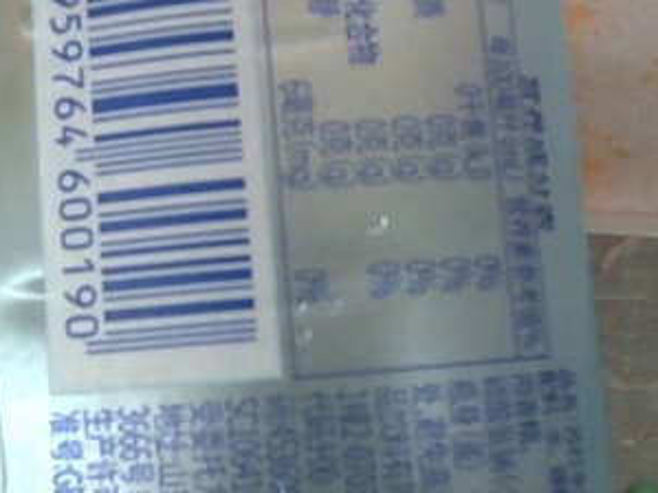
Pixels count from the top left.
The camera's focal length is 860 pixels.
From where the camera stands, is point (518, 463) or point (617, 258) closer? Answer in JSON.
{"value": "point (518, 463)"}
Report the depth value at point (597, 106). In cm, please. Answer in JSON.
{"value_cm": 60.2}
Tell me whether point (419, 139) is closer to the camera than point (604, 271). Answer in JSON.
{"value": true}
